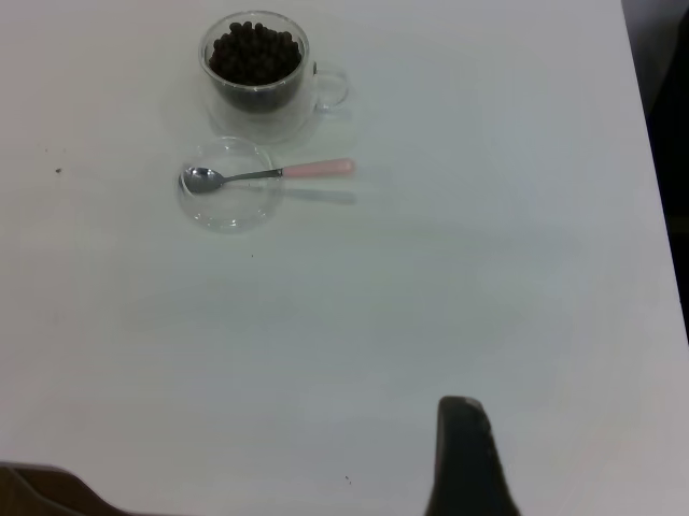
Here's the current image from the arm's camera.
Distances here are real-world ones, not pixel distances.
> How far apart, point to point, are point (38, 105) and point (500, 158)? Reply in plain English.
Straight-line distance, point (38, 105) to point (500, 158): 41.4 centimeters.
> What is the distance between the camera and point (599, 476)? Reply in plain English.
The distance between the lens and point (599, 476) is 44.9 centimeters.
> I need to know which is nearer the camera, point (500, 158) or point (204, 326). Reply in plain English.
Comparing point (500, 158) and point (204, 326), the smaller distance from the camera belongs to point (204, 326).
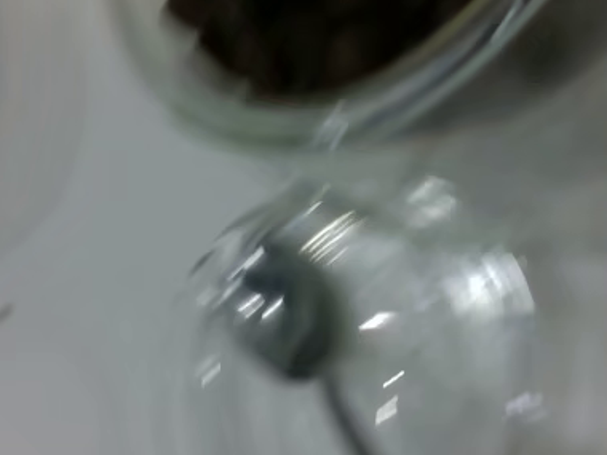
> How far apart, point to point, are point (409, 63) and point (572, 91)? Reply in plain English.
Straight-line distance, point (409, 63) to point (572, 91): 6.5 centimeters.
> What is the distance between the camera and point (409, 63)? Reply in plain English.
The distance between the lens and point (409, 63) is 12.7 centimeters.
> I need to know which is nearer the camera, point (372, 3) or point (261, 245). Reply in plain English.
Comparing point (372, 3) and point (261, 245), the smaller distance from the camera belongs to point (372, 3).
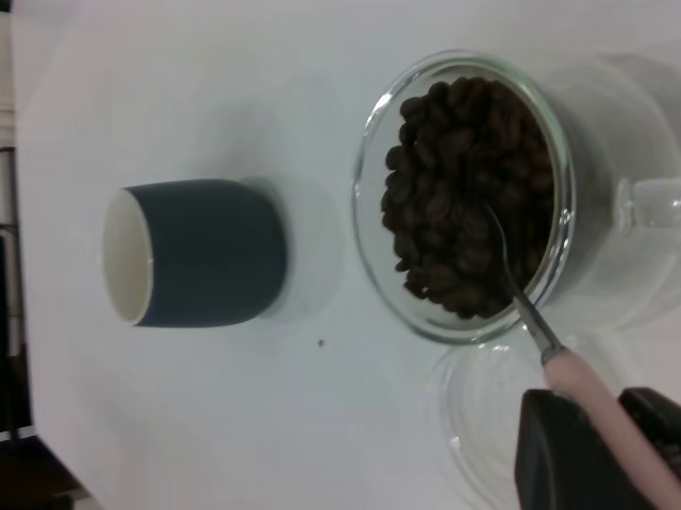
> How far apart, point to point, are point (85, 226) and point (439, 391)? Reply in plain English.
Straight-line distance, point (85, 226) to point (439, 391): 50.6 centimeters.
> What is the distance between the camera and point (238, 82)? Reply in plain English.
The distance between the lens and point (238, 82) is 43.3 centimeters.
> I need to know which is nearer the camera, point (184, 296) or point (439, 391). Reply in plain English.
Comparing point (184, 296) and point (439, 391), the smaller distance from the camera belongs to point (439, 391).
